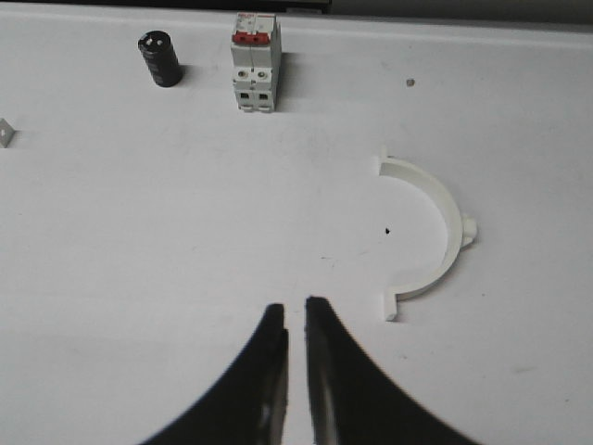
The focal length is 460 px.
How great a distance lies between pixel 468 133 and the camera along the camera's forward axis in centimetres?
42.8

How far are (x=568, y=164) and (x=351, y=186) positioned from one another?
19.4 cm

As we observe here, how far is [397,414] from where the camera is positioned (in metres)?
0.07

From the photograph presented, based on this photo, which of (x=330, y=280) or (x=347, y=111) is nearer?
(x=330, y=280)

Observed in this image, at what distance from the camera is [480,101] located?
1.460 feet

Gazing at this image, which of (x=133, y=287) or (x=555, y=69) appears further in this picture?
(x=555, y=69)

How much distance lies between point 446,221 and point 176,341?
239mm

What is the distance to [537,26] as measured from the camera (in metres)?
0.49

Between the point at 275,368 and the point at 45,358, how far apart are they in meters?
0.31

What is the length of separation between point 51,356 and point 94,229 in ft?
0.35

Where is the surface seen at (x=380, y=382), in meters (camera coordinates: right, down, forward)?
(0.015, 0.029, 0.077)

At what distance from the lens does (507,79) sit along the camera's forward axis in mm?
457

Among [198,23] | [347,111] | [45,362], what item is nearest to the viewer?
[45,362]

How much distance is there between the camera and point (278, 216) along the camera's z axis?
39.5cm

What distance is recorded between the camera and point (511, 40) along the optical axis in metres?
0.48

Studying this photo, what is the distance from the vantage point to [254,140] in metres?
0.43

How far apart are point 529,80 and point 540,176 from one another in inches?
4.45

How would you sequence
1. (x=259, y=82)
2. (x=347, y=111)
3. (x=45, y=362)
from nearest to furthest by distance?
(x=45, y=362) → (x=259, y=82) → (x=347, y=111)

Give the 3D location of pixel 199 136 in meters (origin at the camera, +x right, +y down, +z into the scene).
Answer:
(-0.090, -0.072, 0.437)

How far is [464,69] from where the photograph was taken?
0.47 m

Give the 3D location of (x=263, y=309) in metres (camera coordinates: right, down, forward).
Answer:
(-0.023, 0.076, 0.358)

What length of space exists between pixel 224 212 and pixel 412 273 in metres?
0.17
